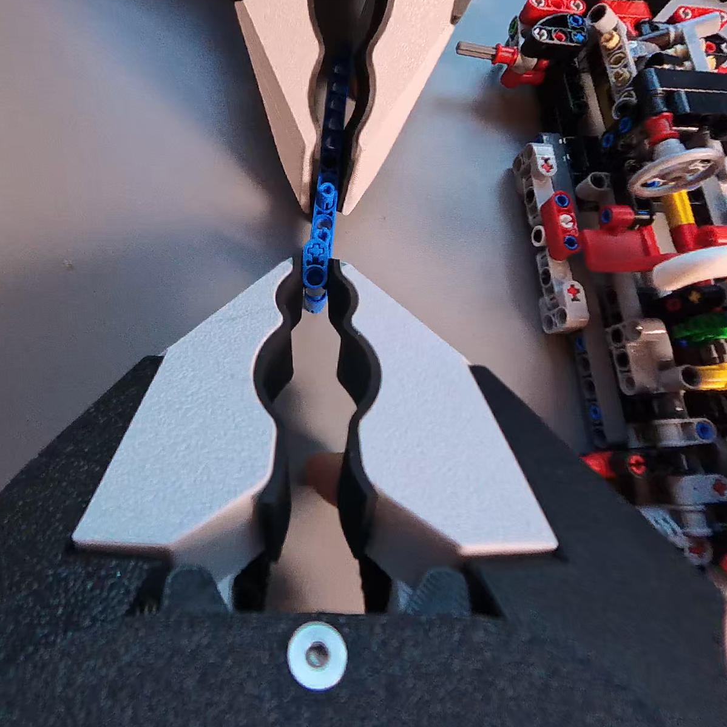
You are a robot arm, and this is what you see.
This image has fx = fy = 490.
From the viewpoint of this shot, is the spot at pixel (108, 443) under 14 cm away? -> yes
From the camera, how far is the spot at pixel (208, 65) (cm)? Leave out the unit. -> 17.5
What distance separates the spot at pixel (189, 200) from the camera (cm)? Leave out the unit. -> 16.3
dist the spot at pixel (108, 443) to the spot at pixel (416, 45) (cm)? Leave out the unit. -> 13.5
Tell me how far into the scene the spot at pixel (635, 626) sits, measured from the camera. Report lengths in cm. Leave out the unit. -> 6.2
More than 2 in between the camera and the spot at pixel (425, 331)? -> yes
